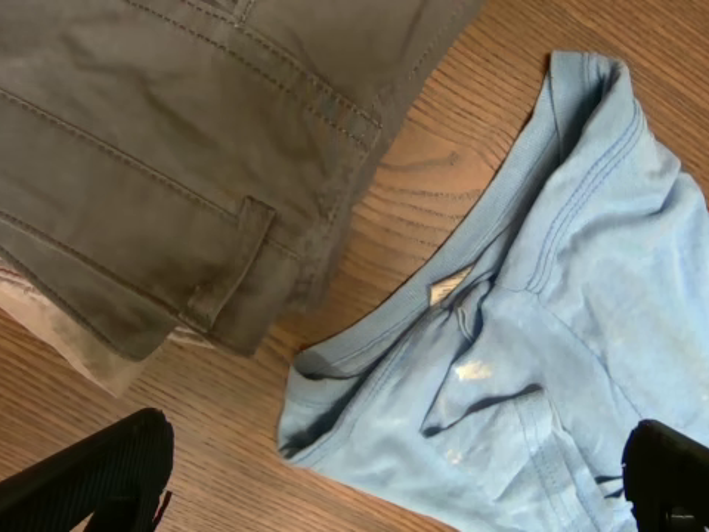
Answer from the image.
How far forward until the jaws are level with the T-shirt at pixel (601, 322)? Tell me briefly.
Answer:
That'd be 6 in.
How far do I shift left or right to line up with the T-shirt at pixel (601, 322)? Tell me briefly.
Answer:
It comes to 4 in to the right.
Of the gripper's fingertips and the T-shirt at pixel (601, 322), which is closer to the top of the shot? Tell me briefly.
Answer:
The T-shirt at pixel (601, 322) is nearer the top of the shot than the gripper's fingertips.
